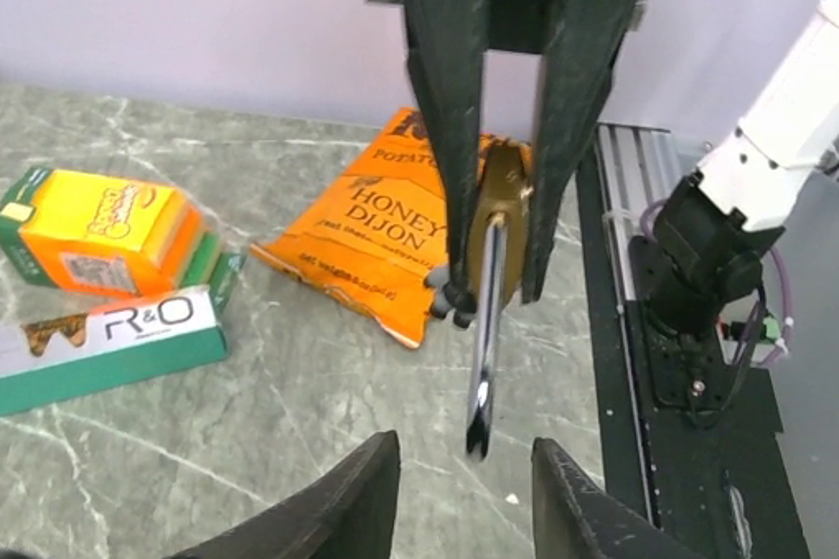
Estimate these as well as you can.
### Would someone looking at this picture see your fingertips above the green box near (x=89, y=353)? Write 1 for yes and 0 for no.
0

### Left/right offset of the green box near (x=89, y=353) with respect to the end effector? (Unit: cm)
left 28.3

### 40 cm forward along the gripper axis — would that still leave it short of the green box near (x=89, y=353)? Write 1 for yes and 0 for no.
0

